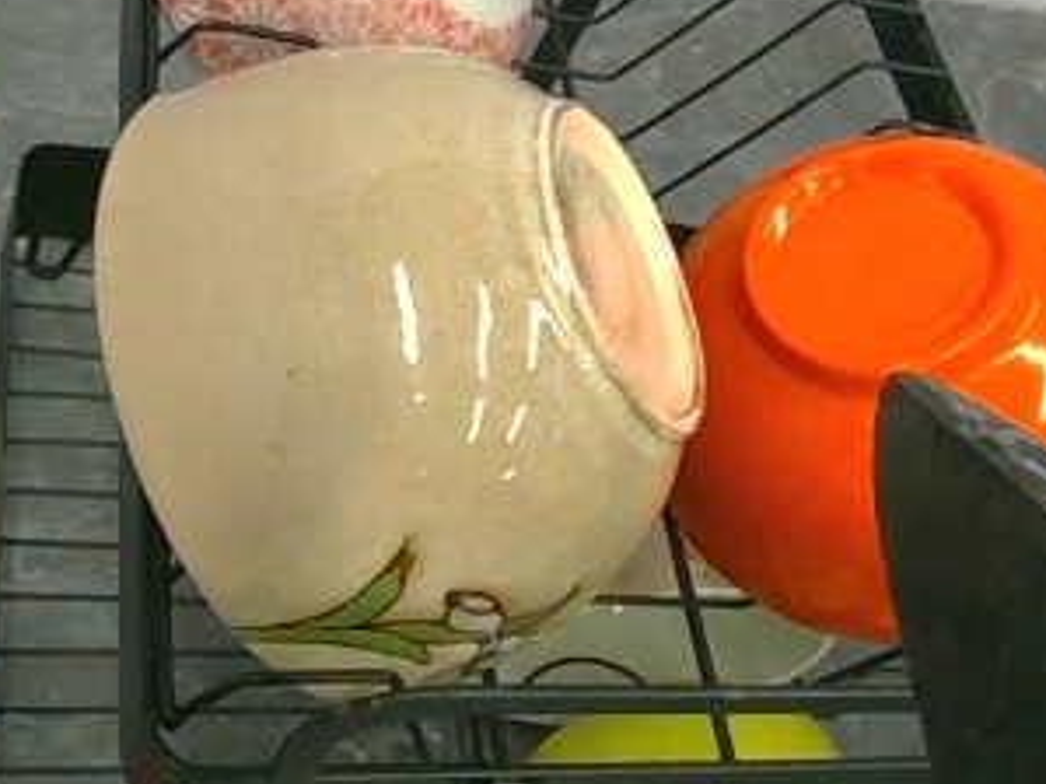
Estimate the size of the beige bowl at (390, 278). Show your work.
Physical span ~ 10.0 cm
Edge pixels: (315, 53), (488, 658)
Span in the image = sqrt((488 - 315)**2 + (658 - 53)**2) = 629 px
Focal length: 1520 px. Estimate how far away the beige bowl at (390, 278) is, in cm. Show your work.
Depth = focal length * physical span / span in the image = 1520 * 10.0 / 629 = 24.2 cm
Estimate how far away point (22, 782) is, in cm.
44.0
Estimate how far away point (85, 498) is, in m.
0.502
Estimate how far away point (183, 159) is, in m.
0.227
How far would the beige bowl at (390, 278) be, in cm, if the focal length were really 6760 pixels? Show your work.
Depth = focal length * physical span / span in the image = 6760 * 10.0 / 629 = 107.5 cm
